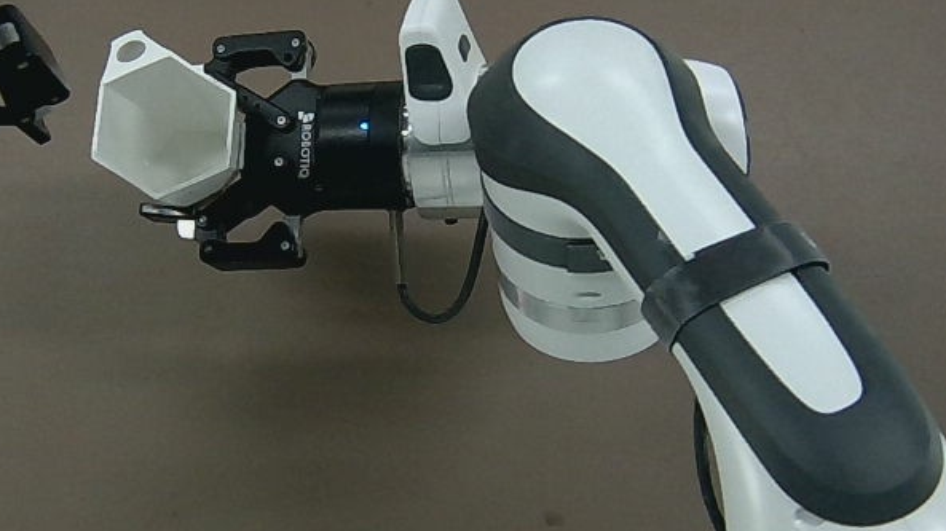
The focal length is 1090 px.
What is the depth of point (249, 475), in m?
0.841
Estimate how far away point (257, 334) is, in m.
0.845
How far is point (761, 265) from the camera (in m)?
0.403
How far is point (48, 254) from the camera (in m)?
0.850
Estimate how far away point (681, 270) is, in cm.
40.7
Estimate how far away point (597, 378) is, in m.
0.847
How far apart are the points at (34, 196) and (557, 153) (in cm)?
52.7
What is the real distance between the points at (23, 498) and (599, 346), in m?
0.503
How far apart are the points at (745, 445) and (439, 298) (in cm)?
46.3
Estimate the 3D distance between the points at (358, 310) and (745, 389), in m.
0.486
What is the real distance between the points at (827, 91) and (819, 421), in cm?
58.0
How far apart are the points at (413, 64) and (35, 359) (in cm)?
42.8
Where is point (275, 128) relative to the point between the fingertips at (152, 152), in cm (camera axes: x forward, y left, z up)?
-3.2, -7.9, 1.1
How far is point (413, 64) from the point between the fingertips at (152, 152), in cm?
19.3
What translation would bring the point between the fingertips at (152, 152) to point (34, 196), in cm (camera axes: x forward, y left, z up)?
17.4, 12.6, -1.5
